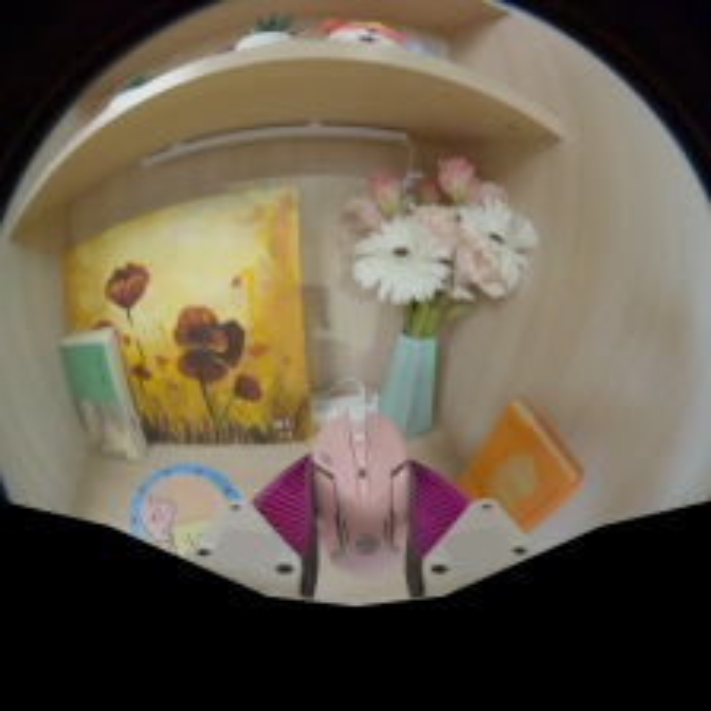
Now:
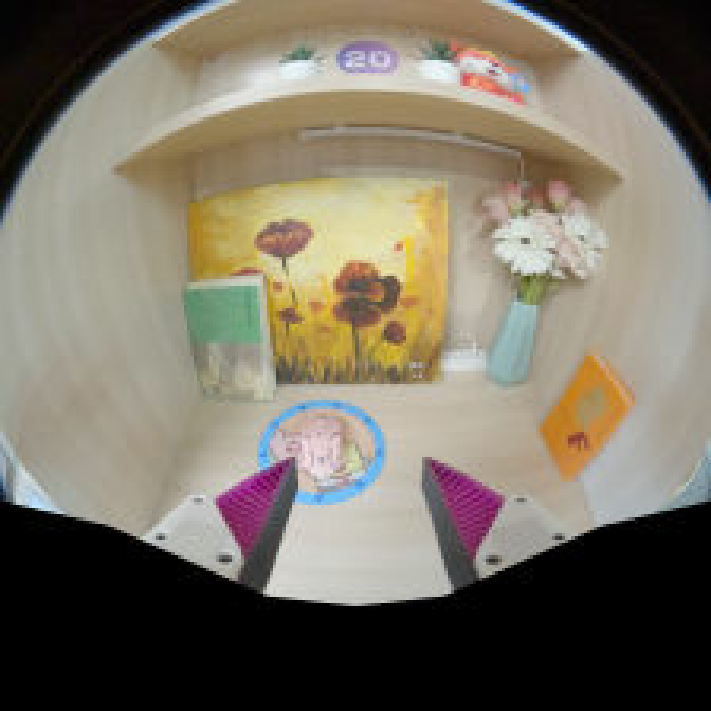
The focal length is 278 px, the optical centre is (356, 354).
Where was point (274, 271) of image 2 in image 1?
[121, 323]
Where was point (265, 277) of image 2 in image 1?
[115, 331]
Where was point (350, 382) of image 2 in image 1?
[214, 443]
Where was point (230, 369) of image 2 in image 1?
[102, 428]
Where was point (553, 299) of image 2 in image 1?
[461, 328]
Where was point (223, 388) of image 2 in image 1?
[103, 446]
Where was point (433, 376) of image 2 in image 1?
[305, 434]
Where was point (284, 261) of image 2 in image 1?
[128, 312]
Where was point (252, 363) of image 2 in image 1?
[116, 423]
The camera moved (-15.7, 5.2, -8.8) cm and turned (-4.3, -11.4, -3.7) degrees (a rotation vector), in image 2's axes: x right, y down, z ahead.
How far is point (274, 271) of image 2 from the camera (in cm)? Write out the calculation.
Same point in image 1: (121, 323)
Lens distortion: too large to triangulate
Depth ≈ 47.7 cm
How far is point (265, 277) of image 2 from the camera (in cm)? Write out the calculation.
Same point in image 1: (115, 331)
Lens distortion: too large to triangulate
Depth ≈ 48.0 cm
